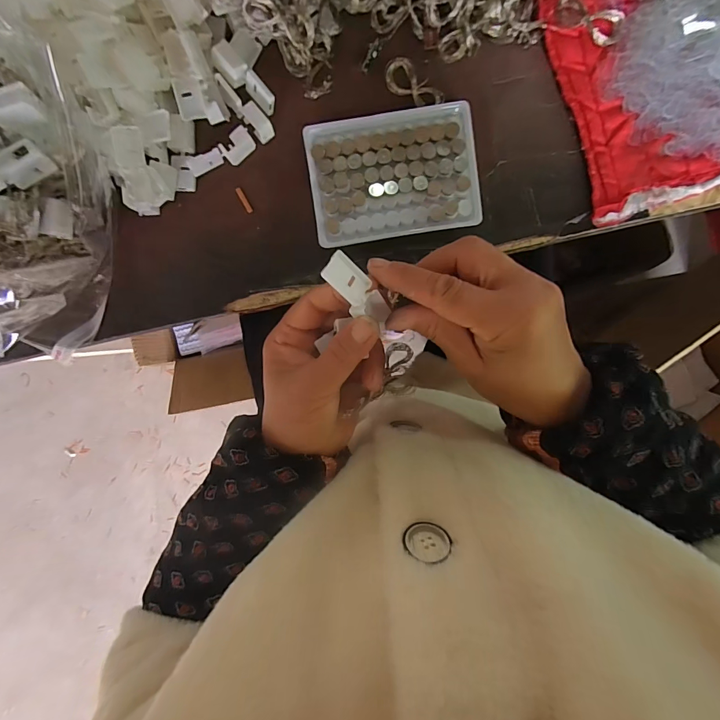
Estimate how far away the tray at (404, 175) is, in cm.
29.8
